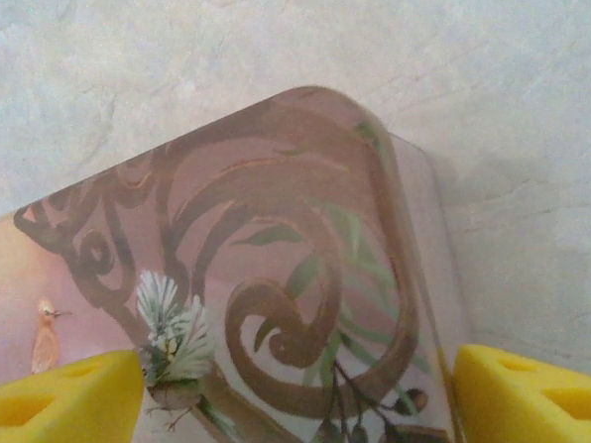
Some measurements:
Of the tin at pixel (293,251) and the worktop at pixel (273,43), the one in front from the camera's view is the tin.
